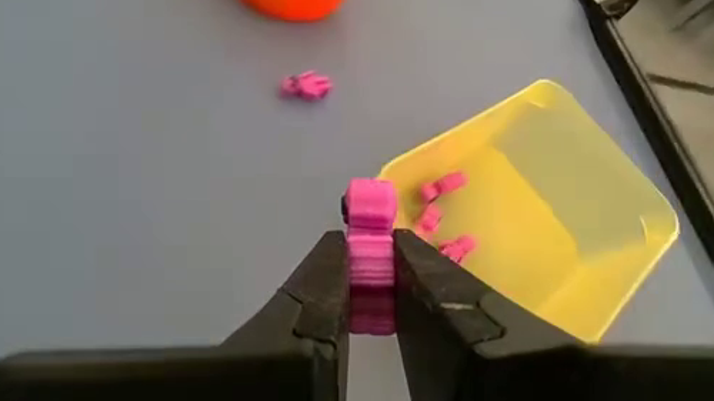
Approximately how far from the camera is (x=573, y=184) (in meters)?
0.34

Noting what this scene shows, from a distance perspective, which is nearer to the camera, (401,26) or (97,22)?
(97,22)

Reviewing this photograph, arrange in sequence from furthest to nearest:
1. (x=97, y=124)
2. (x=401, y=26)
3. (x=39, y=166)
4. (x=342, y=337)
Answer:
(x=401, y=26)
(x=97, y=124)
(x=39, y=166)
(x=342, y=337)

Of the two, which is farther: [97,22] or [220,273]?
[97,22]

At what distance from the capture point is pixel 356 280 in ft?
0.32

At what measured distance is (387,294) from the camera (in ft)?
0.32

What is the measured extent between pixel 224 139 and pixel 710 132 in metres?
2.72

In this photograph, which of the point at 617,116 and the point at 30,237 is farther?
the point at 617,116

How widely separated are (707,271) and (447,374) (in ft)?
1.41

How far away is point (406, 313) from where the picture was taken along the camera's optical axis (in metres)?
0.09

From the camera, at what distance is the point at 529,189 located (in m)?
0.36

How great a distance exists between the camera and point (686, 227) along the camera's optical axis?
421 mm

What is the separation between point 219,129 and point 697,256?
398 millimetres

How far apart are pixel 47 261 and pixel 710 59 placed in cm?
343.4

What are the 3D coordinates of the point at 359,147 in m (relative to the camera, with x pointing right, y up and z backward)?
(0.001, 0.036, -0.314)

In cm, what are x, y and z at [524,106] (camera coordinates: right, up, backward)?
(11.6, 6.6, -33.2)

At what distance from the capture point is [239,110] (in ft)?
0.95

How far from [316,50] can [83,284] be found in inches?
8.72

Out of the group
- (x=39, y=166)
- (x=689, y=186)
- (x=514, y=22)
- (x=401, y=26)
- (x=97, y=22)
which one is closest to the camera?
(x=39, y=166)

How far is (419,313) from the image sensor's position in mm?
84

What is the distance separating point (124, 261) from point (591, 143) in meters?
0.30

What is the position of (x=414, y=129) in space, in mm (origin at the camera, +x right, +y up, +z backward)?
(41, 52, -343)

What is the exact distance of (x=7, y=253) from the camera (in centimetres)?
20.1
